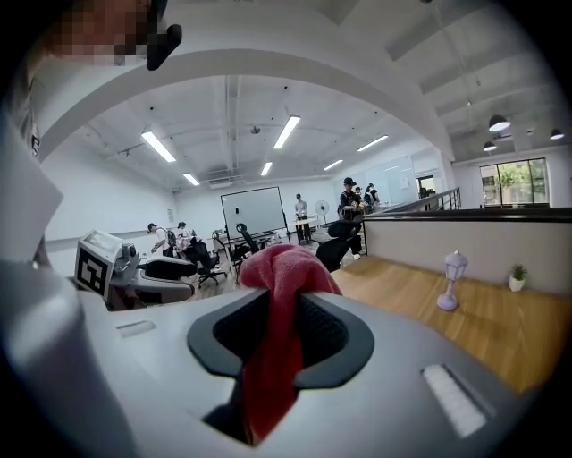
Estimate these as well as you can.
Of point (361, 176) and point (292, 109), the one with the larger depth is point (361, 176).
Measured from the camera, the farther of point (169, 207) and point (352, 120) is point (169, 207).
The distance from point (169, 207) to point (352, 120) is 7.14 m.
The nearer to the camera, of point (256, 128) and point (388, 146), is point (256, 128).
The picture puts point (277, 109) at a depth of 2.59 m.
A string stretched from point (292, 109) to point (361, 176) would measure 3.94 m.
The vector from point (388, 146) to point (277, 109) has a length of 4.13 m.
